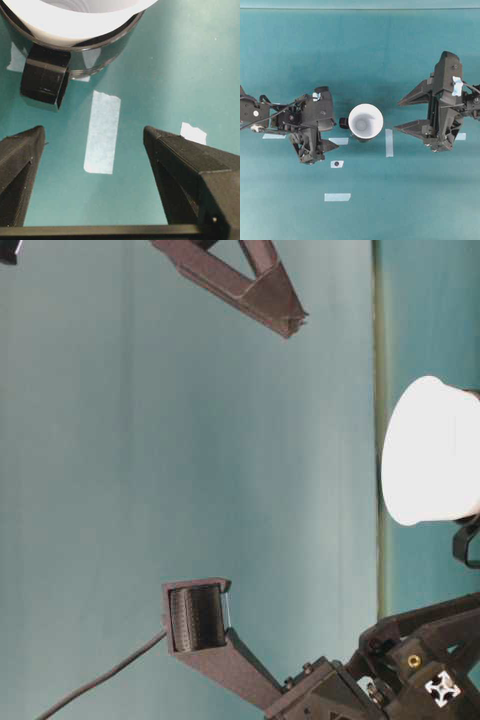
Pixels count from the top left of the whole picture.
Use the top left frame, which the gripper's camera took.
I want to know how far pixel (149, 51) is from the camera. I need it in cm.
20.2 cm.
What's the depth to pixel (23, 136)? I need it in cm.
12.3 cm.
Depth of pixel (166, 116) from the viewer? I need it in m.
0.200 m.
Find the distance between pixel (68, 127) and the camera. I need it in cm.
18.9 cm.
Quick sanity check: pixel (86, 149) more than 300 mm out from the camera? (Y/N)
N.
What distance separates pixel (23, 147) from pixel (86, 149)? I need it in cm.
7.9 cm.
